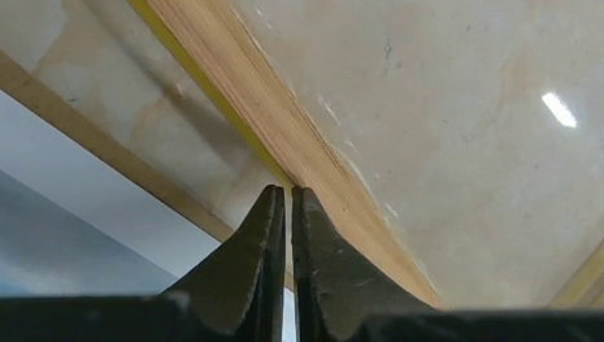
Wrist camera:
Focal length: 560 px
Operator: which one is more distant pixel 317,216 or pixel 113,191
Robot: pixel 113,191
Operator: Find the depth of pixel 572,90. Use millimeters. Digits only.
Robot: 226
Operator: Depth to pixel 221,307, please. Use millimeters. Digits only.
Robot: 75
Operator: Which is closest to the camera between pixel 340,95 and pixel 263,289?
Robot: pixel 263,289
